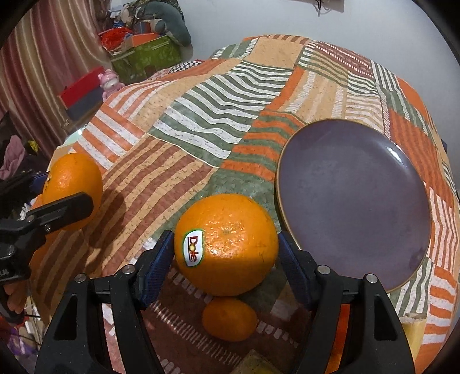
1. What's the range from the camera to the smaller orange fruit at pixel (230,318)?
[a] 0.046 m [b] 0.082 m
[b]
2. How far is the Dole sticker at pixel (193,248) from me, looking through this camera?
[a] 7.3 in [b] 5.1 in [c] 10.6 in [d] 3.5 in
[d]
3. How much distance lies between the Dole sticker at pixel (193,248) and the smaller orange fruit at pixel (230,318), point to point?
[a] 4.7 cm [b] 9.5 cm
[a]
